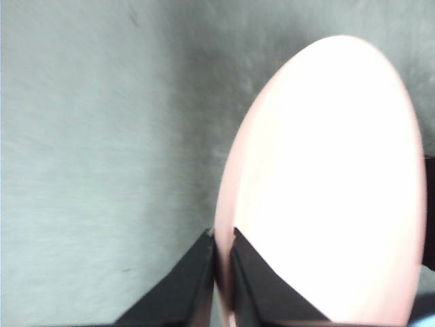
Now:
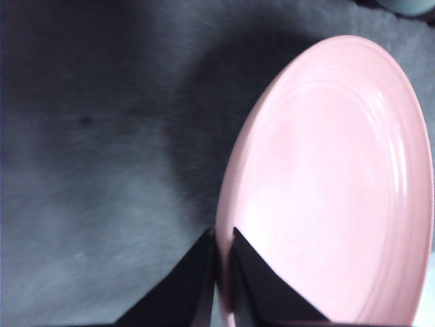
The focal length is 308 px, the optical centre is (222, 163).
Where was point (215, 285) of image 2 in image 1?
on the gripper
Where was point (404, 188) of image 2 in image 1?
out of view
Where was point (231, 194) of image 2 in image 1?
moved
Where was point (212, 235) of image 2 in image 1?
on the gripper
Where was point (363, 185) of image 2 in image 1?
out of view
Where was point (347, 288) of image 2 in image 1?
out of view
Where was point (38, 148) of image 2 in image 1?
out of view
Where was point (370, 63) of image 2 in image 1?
out of view
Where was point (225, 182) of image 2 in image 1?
moved
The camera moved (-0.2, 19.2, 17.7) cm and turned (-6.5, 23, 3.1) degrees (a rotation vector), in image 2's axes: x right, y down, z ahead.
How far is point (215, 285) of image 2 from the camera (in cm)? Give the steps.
In image 1: it moves with the camera, so can't triangulate
Estimated depth: about 10.7 cm
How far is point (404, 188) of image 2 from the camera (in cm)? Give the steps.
In image 1: out of view, so can't triangulate
Estimated depth: about 22.8 cm
